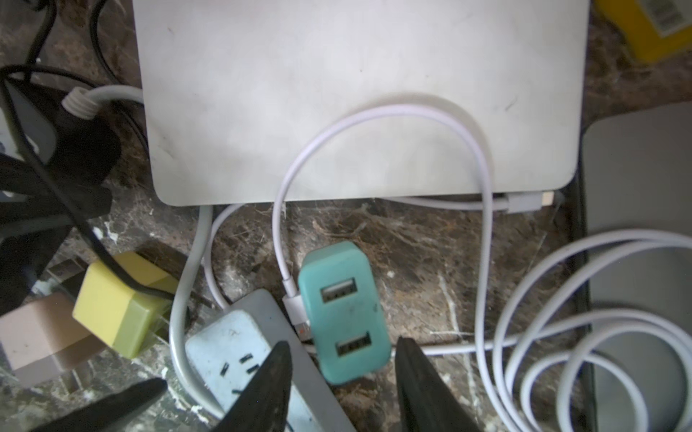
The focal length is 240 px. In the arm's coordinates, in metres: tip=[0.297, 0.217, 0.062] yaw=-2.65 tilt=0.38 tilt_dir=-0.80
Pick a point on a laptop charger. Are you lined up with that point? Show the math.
Laptop charger: at (344, 310)
Spot straight below the gripper: (346, 347)
Error right in the picture ≈ -0.001 m
Error up in the picture ≈ 0.014 m
Picture right, in the arm's axes = (cos(yaw), sin(yaw)) = (cos(-2.65), sin(-2.65)) = (-0.882, -0.472)
Picture up, in the arm's axes = (-sin(yaw), cos(yaw)) = (0.472, -0.882)
Move = error right · picture right + error up · picture up = -0.001 · (-0.882, -0.472) + 0.014 · (0.472, -0.882) = (0.007, -0.012) m
Target = tip + move = (0.297, 0.217) + (0.007, -0.012) = (0.304, 0.205) m
Distance to move = √(0.007² + (-0.012)²) = 0.014 m
Lined up (within 0.02 m)? 0.014 < 0.02, so yes
